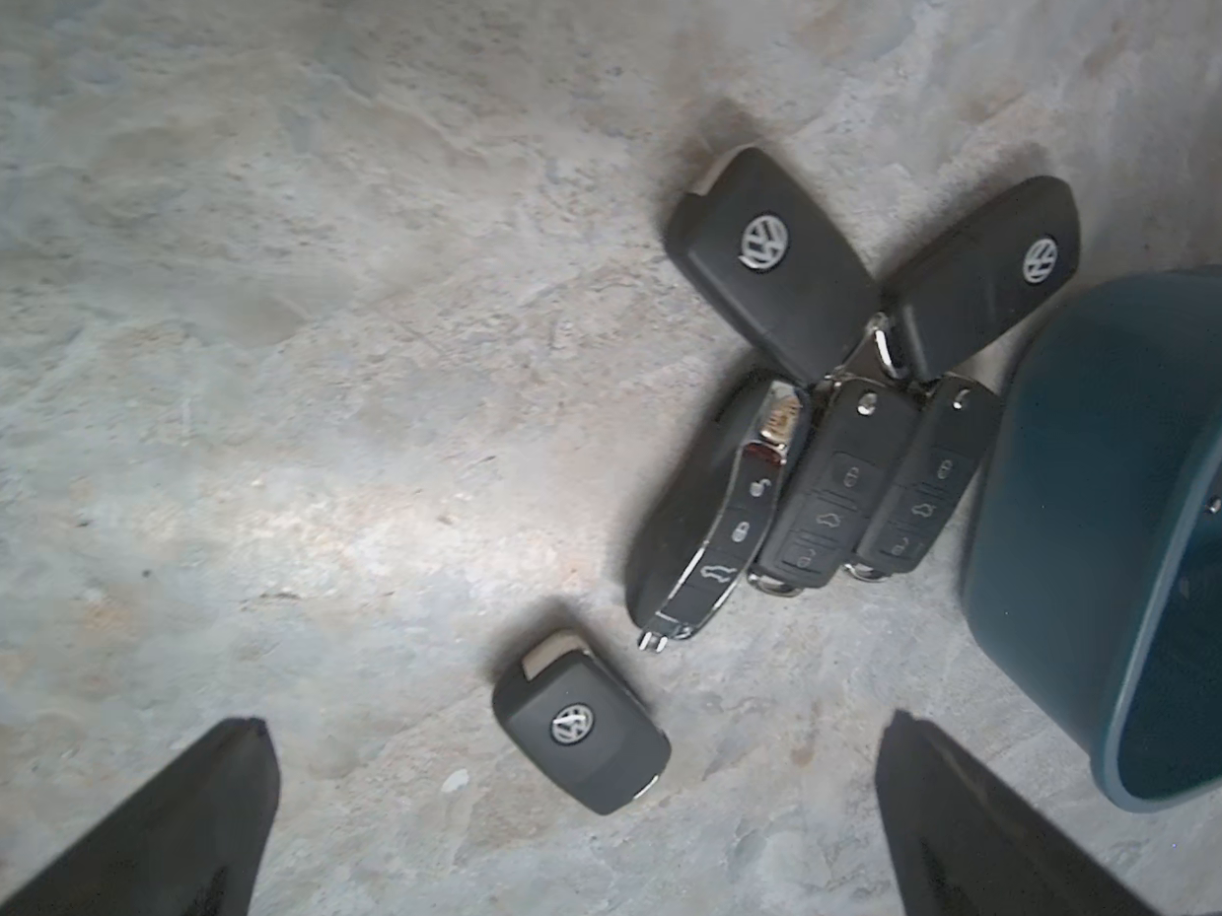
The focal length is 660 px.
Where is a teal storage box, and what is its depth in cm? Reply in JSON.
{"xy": [1207, 620], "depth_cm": 29.3}
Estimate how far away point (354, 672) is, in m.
0.178
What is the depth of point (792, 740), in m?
0.247
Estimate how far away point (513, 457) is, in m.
0.173
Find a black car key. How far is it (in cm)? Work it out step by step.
Position in the image: (754, 243)
Edge pixels: (725, 317), (827, 215)
Apparent size = √((827 - 725)² + (317 - 215)²) = 144 px
Physical size ≈ 3.4 cm
Depth = focal length · physical size / apparent size = 660 · 3.4 / 144 = 15.6 cm
